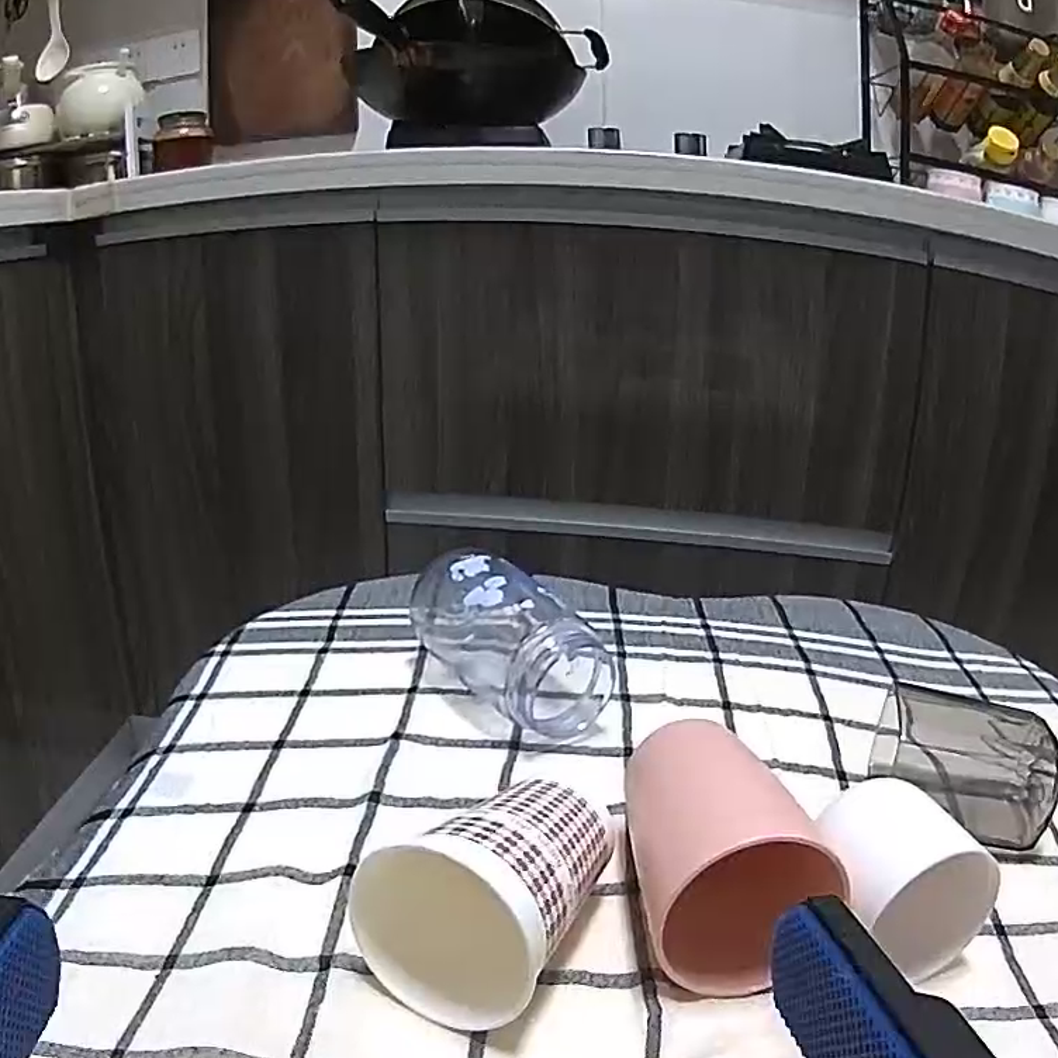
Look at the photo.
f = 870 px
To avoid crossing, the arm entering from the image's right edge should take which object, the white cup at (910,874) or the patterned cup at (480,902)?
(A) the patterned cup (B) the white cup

(B)

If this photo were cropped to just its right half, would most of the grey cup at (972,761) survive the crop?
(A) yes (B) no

(A)

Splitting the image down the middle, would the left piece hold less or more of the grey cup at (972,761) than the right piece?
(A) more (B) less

(B)

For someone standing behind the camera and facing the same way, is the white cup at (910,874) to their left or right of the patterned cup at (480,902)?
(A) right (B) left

(A)

